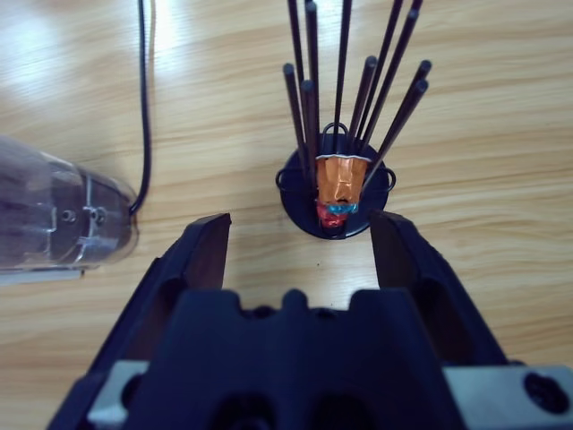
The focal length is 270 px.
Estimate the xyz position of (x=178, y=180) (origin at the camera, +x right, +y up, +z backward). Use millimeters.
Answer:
(-127, 52, -292)

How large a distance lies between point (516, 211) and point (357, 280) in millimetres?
169

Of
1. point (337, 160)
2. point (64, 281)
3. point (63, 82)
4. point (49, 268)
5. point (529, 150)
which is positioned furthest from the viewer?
point (63, 82)

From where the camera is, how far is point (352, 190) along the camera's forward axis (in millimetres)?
146

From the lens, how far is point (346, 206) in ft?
0.524

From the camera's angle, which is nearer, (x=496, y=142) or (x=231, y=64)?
(x=496, y=142)

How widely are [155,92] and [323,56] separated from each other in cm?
19.7

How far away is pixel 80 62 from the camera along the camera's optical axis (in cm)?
32.4

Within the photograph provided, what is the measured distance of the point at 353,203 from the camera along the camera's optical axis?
6.16 inches

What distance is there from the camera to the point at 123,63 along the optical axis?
1.041 feet

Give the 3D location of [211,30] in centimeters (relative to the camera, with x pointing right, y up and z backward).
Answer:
(-9.7, 23.1, -31.0)

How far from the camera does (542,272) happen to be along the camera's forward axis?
248 mm

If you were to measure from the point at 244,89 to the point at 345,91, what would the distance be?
0.365 feet

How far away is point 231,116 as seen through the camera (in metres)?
0.296

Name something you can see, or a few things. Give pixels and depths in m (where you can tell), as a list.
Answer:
- capsule stand (333, 192): 0.146 m
- black cable (144, 99)

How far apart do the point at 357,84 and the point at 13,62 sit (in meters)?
0.458

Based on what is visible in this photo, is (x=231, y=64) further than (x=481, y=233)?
Yes

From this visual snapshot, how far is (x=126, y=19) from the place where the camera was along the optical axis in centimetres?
32.5
